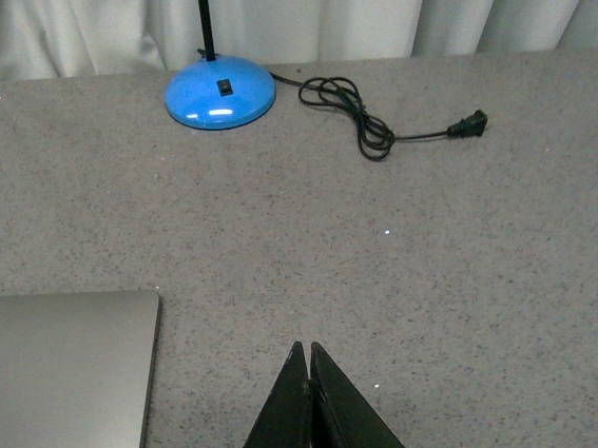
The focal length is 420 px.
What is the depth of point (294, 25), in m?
0.539
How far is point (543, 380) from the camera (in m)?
0.295
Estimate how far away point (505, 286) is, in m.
0.343
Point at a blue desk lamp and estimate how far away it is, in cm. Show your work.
Pixel: (219, 92)
Edge pixels: (195, 62), (274, 92)
Apparent span = sqrt((274 - 195)^2 + (92 - 62)^2) = 85 px
True span ≈ 10.9 cm
Depth = focal length * true span / apparent span = 420 * 10.9 / 85 = 53.9 cm
